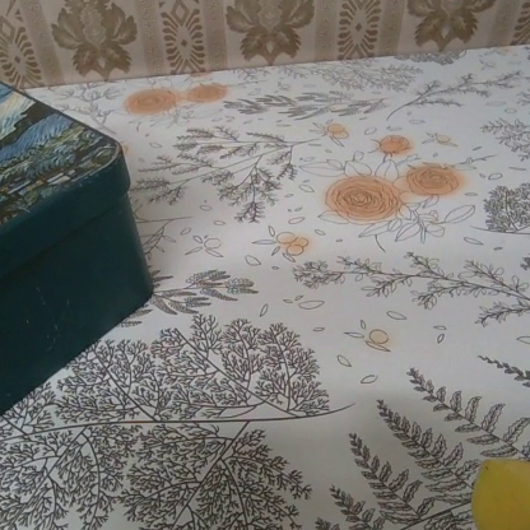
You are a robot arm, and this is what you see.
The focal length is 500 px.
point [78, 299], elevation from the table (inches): 1.1
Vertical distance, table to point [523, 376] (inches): 0.0
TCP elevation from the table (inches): 3.0
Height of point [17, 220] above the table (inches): 2.9
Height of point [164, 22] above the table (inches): 1.0
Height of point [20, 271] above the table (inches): 2.2
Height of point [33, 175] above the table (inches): 2.9
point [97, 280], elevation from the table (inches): 1.2
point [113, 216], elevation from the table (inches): 2.1
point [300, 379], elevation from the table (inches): 0.0
